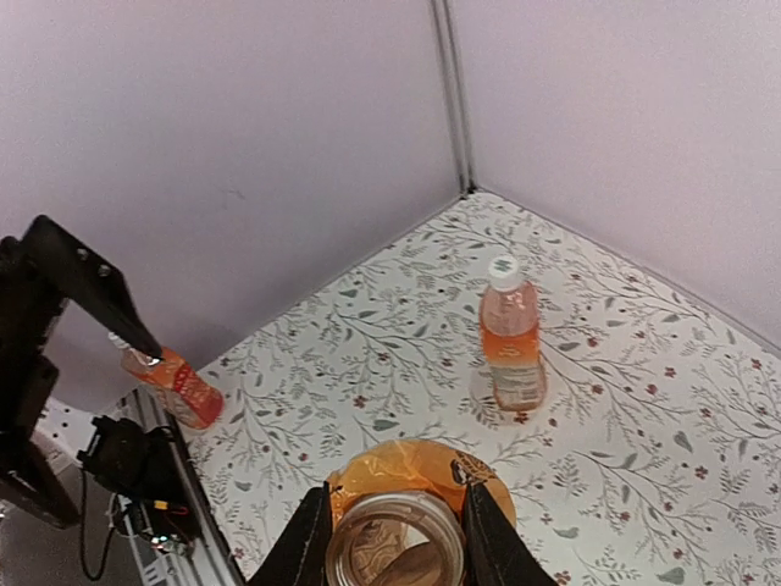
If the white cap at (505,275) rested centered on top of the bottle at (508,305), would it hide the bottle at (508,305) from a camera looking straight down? No
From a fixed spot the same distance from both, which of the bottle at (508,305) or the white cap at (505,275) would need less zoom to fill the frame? The bottle
